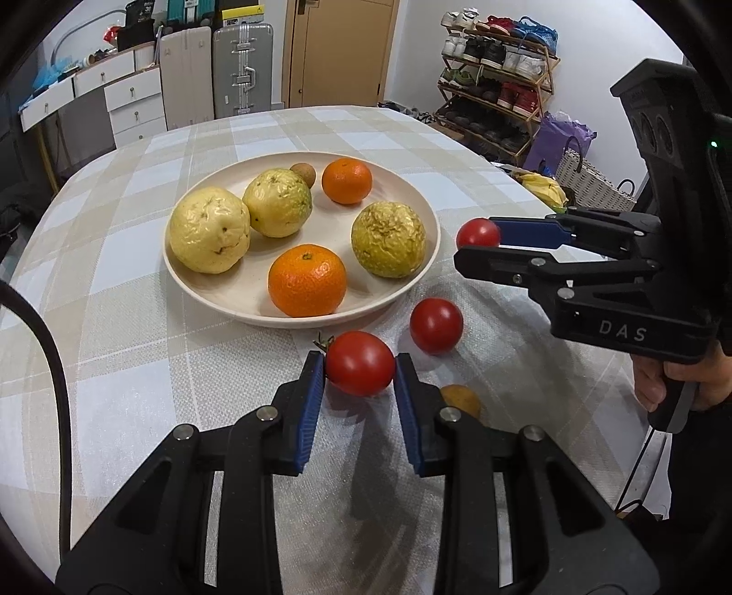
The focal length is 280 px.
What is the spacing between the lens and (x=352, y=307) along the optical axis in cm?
18.1

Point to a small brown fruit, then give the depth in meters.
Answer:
(462, 399), 0.116 meters

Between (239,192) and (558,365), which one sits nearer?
(558,365)

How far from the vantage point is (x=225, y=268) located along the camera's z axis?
0.584 feet

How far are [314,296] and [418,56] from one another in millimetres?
2664

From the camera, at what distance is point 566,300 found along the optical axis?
0.322 feet

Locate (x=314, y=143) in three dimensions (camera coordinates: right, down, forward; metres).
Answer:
(-0.068, -0.219, 0.382)

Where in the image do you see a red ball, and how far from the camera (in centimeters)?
(478, 234), 16.5 centimeters

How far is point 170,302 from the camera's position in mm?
171

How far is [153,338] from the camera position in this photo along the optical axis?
0.493 feet

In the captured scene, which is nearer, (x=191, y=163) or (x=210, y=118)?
(x=191, y=163)

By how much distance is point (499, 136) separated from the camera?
1.39m

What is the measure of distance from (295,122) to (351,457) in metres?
0.53

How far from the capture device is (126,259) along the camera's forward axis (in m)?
0.19

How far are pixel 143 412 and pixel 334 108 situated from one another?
661 mm

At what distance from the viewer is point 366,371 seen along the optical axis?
0.11m

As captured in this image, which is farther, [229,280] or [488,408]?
[229,280]

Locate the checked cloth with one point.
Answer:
(137,366)

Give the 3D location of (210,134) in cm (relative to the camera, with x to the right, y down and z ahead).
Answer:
(-26.7, -27.7, 39.9)

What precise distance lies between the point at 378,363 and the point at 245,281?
0.12 meters

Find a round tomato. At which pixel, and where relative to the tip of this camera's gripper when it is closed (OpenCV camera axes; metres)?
(360,363), offset (0.001, -0.004, -0.015)
